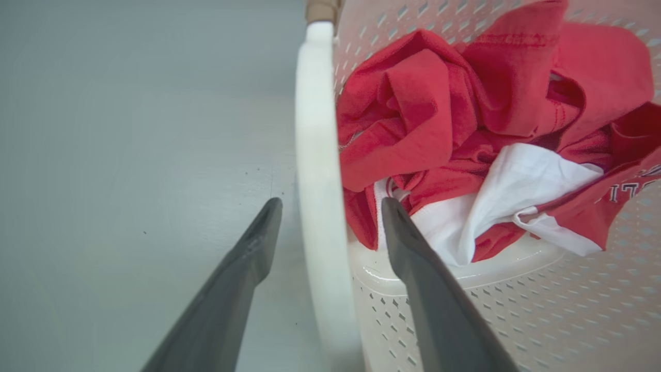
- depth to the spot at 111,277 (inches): 8
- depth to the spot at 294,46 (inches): 9
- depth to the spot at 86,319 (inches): 8
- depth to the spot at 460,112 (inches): 6
